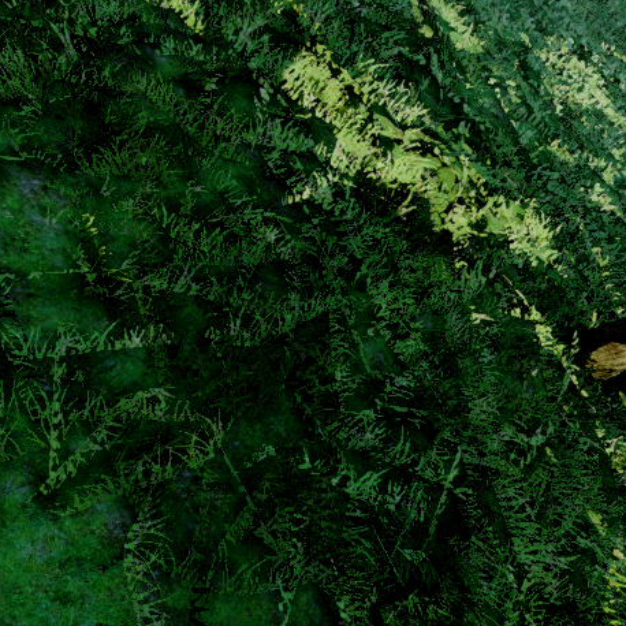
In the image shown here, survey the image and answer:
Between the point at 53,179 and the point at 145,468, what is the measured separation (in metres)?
2.40

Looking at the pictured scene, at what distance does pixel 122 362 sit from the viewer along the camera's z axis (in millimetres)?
3208

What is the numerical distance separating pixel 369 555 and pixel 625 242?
304 inches

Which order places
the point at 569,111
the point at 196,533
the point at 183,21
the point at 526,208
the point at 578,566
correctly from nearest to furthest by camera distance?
the point at 196,533 < the point at 578,566 < the point at 183,21 < the point at 526,208 < the point at 569,111

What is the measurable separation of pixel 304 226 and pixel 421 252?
1492mm

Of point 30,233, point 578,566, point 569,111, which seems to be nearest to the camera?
point 30,233

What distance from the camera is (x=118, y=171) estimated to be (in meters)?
3.81

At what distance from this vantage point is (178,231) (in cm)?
387

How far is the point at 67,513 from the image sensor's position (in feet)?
8.85

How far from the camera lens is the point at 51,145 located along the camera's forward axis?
3649mm

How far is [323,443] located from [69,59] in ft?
13.7

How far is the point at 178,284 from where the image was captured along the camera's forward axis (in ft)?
11.7

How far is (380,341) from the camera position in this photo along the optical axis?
4.41 m

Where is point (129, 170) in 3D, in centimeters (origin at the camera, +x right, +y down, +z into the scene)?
(-163, -127, 389)

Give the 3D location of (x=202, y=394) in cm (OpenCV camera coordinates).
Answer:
(-82, 61, 327)

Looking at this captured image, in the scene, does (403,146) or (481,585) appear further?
(403,146)

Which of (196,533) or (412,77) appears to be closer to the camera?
(196,533)

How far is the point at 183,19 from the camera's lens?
16.5 feet

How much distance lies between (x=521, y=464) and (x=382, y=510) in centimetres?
189

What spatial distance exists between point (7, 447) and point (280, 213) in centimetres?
300

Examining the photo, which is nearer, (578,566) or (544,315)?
(578,566)

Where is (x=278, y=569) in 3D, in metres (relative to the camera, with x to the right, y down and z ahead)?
(-0.24, 1.81, 3.12)

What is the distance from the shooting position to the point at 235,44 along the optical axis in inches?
206
